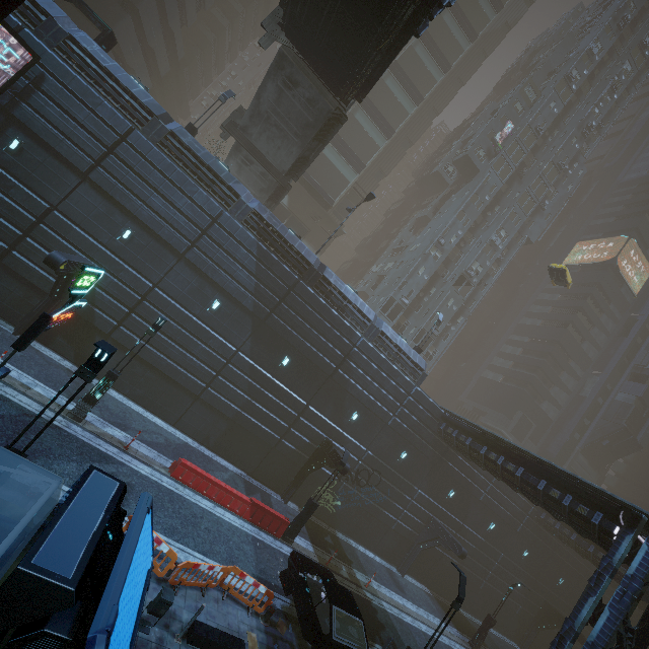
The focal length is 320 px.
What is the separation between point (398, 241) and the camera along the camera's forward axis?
1980 inches

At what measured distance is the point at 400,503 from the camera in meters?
25.2

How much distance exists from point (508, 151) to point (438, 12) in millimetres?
37035

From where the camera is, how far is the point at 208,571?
1066cm

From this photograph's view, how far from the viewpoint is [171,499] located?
13758mm

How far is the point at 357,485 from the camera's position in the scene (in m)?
23.8

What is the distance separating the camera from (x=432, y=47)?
4044 centimetres

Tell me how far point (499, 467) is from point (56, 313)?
22.7 m

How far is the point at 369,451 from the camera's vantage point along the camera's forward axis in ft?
78.6

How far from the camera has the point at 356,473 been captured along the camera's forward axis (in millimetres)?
23797

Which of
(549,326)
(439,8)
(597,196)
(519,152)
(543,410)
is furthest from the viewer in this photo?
(597,196)

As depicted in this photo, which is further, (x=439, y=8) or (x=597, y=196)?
(x=597, y=196)

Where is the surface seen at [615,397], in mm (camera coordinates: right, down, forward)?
(44906, 11207, 50156)

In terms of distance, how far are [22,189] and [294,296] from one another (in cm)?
1481

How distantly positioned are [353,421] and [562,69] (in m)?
57.6

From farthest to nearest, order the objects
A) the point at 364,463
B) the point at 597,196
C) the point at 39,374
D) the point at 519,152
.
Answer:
the point at 597,196, the point at 519,152, the point at 364,463, the point at 39,374

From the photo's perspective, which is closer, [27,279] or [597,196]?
[27,279]

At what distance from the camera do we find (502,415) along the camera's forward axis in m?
48.0

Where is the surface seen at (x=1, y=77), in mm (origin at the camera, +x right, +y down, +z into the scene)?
(-15443, -11806, 15516)

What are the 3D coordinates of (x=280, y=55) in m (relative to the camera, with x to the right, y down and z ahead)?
(-2.47, -15.05, 18.14)

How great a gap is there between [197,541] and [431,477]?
1951 cm

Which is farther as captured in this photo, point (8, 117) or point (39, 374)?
point (8, 117)

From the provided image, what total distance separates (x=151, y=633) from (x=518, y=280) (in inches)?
2713
